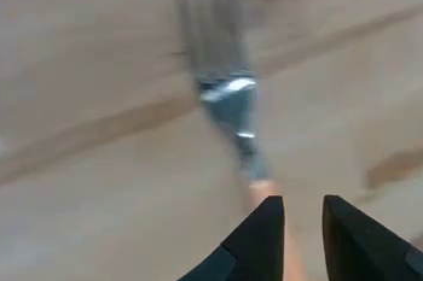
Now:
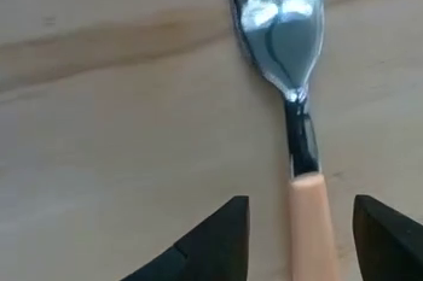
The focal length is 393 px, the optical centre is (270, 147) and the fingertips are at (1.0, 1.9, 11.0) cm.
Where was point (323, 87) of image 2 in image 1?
[262, 128]
